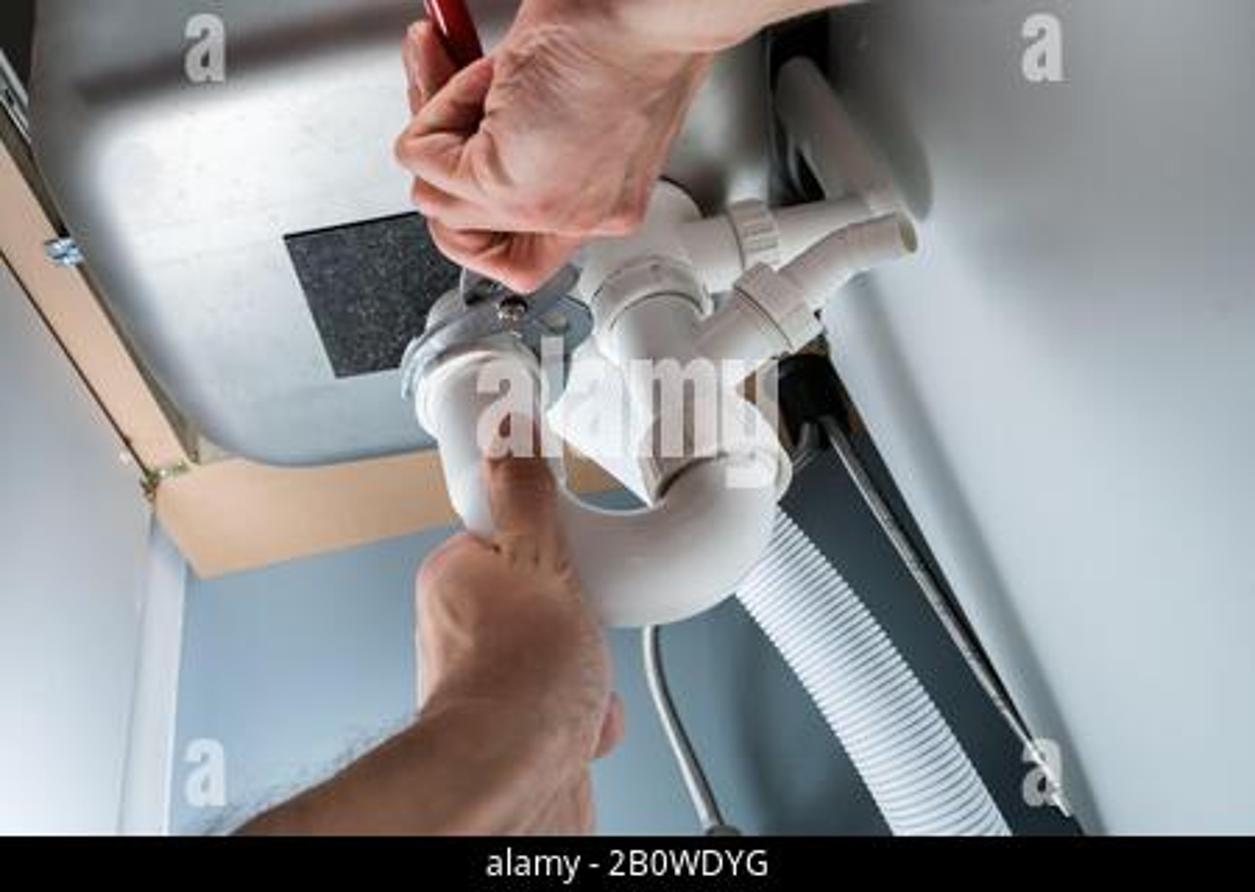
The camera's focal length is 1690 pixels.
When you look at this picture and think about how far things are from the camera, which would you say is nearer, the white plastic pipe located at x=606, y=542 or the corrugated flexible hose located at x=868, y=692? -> white plastic pipe
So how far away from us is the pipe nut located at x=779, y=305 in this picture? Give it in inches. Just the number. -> 27.3
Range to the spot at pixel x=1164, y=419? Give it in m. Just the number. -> 0.576
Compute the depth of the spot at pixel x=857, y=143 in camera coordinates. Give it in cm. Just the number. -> 76.1
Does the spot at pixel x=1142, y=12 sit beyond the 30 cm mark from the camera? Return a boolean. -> True
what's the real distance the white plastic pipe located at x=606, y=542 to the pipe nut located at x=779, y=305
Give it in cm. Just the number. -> 13.2
